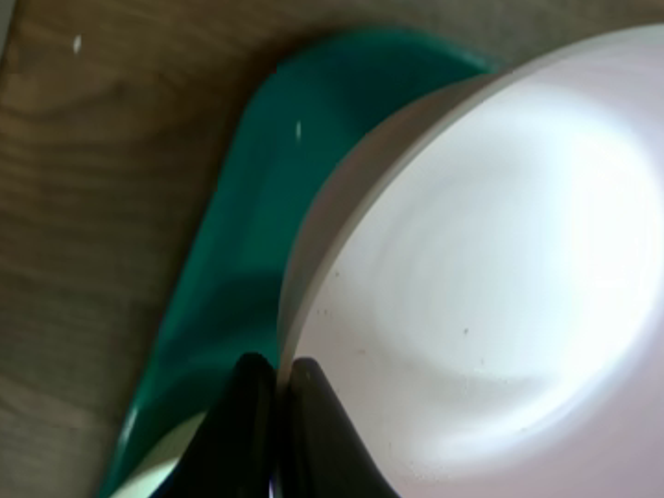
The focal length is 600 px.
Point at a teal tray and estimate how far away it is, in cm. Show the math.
Location: (356, 76)
Endpoints: (123, 424), (408, 32)
Size in the image = sqrt((408 - 123)^2 + (424 - 32)^2) = 485 px
Physical size ≈ 17.0 cm
Depth = focal length * physical size / size in the image = 600 * 17.0 / 485 = 21.0 cm
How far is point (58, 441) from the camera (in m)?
0.231
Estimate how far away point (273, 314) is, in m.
0.219
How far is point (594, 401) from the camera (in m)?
0.134
